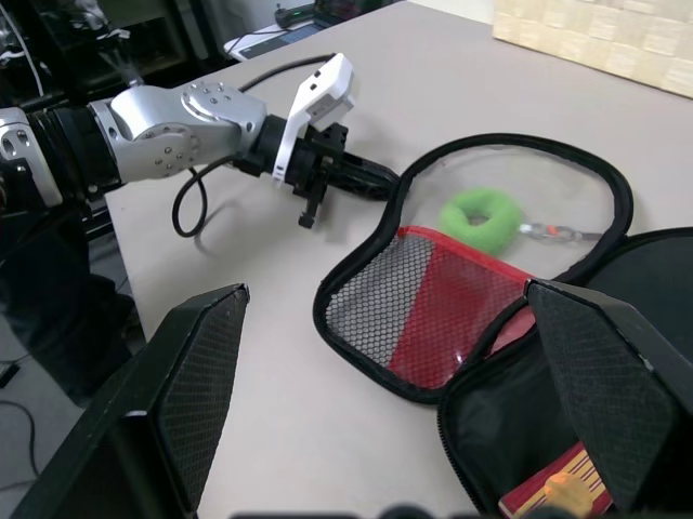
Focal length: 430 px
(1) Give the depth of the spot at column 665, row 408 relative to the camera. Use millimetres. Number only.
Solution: 60
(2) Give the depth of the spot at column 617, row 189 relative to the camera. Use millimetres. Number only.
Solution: 335
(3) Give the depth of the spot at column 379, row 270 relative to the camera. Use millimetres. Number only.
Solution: 316
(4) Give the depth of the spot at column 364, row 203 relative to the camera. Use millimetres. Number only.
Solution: 385
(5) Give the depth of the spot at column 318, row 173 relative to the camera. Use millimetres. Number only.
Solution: 360
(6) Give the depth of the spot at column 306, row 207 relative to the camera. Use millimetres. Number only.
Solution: 360
